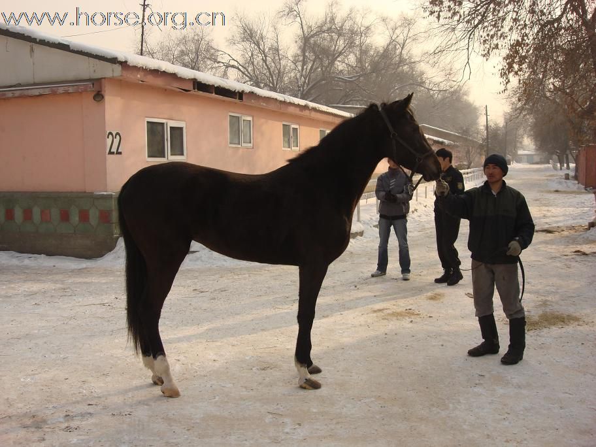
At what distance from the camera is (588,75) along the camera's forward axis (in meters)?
11.3

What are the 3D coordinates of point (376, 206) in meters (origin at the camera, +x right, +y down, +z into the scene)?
(2.49, -0.55, 15.84)

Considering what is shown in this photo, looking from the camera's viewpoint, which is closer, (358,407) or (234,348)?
(358,407)

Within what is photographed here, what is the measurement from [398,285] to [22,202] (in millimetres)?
7963

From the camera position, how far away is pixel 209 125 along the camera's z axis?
12.0 metres

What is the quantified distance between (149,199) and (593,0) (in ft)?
36.3

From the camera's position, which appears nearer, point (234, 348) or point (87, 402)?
point (87, 402)

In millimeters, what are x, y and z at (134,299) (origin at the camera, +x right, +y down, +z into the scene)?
(-1311, 610, 3977)

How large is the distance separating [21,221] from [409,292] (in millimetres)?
8185

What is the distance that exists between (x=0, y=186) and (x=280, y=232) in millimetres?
9532

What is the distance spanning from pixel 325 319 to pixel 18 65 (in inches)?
349

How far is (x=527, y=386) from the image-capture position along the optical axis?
12.5 feet

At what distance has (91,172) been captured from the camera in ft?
32.1

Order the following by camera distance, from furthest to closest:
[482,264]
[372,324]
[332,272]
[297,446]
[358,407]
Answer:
[332,272], [372,324], [482,264], [358,407], [297,446]

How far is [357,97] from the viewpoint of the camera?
1564 inches

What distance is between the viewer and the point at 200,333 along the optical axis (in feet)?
17.0

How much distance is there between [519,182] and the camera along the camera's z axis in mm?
37656

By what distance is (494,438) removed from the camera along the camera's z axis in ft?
9.89

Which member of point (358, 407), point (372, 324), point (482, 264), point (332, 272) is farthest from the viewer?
point (332, 272)

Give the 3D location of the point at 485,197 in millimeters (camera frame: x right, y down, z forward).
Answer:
(1691, -238, 4469)

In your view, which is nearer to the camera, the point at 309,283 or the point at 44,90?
the point at 309,283

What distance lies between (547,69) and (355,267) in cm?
691

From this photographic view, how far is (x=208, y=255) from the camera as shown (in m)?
9.66
